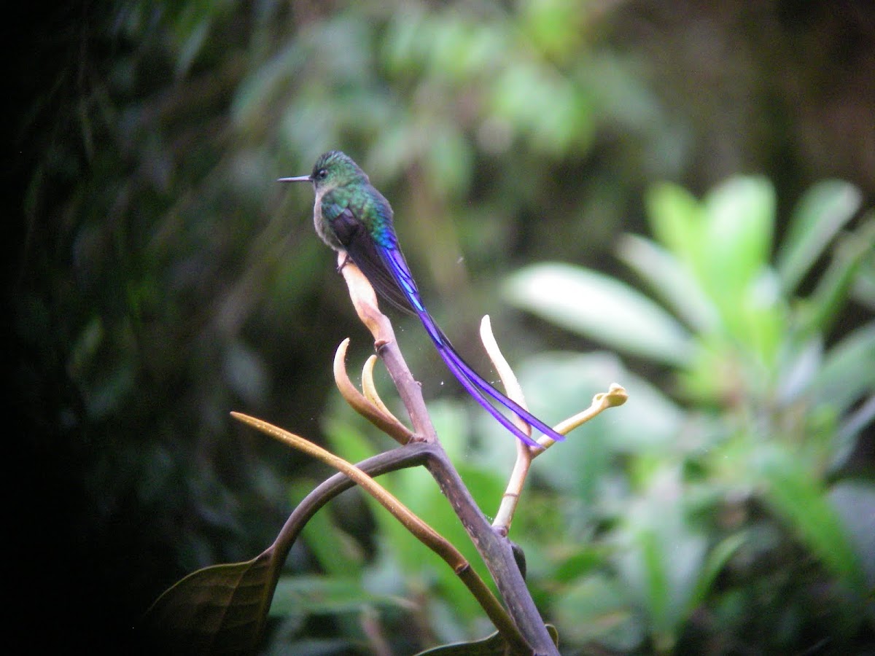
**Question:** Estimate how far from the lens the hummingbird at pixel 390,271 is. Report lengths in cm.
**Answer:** Roughly 55.6 cm from the viewpoint.

